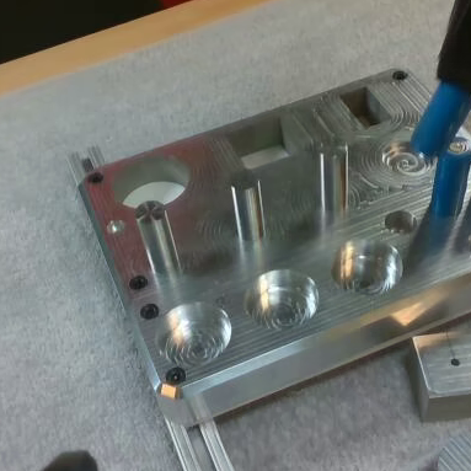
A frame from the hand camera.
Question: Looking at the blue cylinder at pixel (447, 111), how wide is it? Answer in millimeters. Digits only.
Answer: 16

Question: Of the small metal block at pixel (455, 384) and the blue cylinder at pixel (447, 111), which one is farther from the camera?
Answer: small metal block

